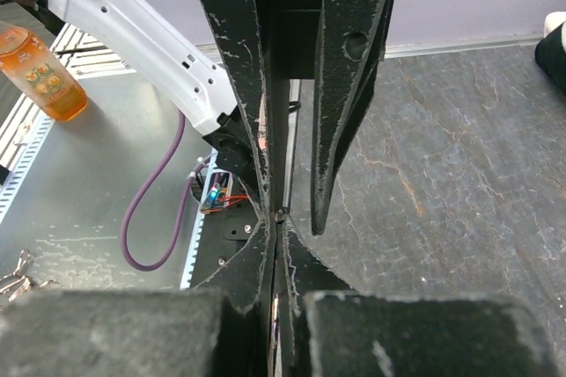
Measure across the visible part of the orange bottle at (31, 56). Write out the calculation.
Real size ≈ 7.8 cm
Edge pixels: (9, 78), (44, 44)
Size in pixels = √((44 − 9)² + (78 − 44)²) = 49 px
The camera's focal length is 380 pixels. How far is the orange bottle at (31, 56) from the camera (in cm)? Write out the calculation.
Distance from the camera = focal length × real size ÷ size in pixels = 380 × 7.8 ÷ 49 = 60.5 cm
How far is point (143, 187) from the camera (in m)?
0.540
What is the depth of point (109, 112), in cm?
68.6
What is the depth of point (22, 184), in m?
0.635
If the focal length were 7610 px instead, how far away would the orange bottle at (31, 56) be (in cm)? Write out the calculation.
Distance from the camera = focal length × real size ÷ size in pixels = 7610 × 7.8 ÷ 49 = 1211.4 cm
